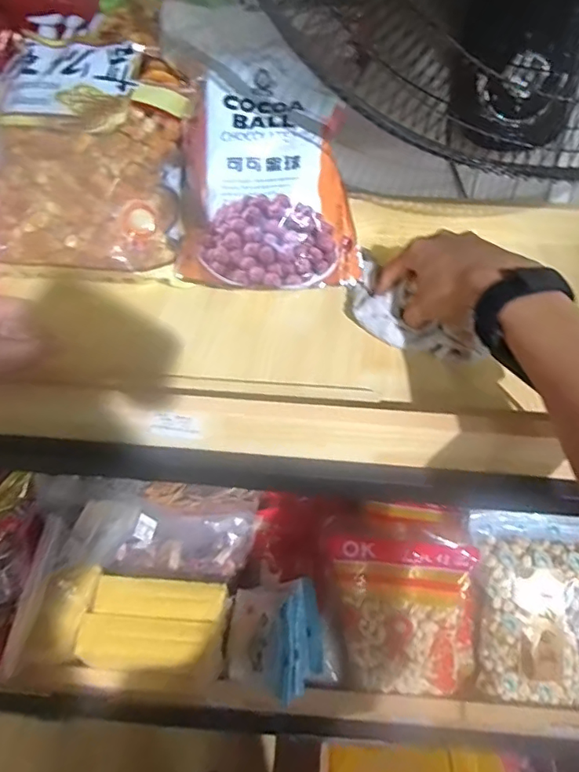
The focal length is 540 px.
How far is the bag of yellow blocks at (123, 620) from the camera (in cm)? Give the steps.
Endpoints: (37, 616), (224, 625)
Actual size ≈ 20.7 cm
Size in the image = sqrt((224 - 37)^2 + (625 - 616)^2) = 187 px
Depth = focal length * actual size / size in the image = 540 * 20.7 / 187 = 59.8 cm
